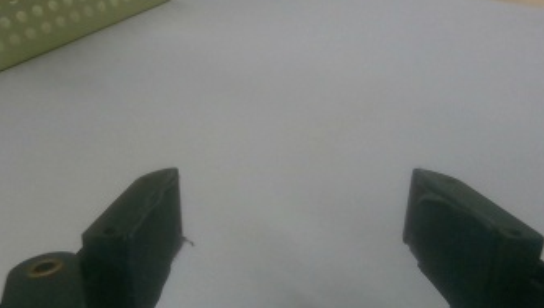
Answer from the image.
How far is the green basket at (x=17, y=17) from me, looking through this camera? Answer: 12.5 inches.
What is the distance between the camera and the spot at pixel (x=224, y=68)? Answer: 11.6 inches.
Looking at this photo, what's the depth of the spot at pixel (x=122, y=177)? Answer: 8.2 inches.
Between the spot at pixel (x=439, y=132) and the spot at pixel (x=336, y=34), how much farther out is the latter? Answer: 4.2 inches.
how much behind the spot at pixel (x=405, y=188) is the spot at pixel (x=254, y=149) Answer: 1.2 inches.
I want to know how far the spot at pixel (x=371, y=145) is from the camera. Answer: 8.4 inches.
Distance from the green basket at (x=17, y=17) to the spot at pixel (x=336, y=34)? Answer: 11.5 inches.
